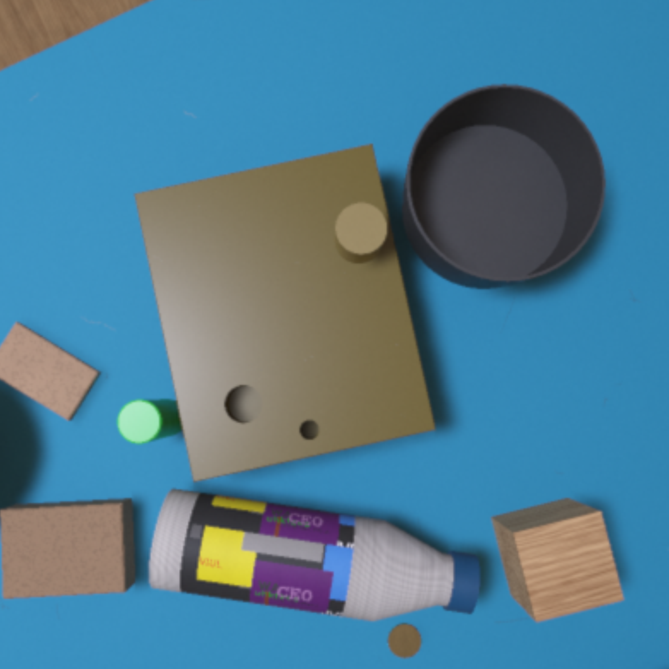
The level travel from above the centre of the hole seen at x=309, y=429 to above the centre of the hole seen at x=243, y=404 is 3.5 cm.
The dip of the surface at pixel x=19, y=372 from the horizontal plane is 0°.
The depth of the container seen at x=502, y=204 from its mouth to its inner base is 4.0 cm.
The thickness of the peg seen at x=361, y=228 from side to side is 2.4 cm.
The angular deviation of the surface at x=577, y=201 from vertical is 5°.
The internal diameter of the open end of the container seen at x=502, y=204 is 9.6 cm.
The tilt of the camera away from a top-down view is 5°.
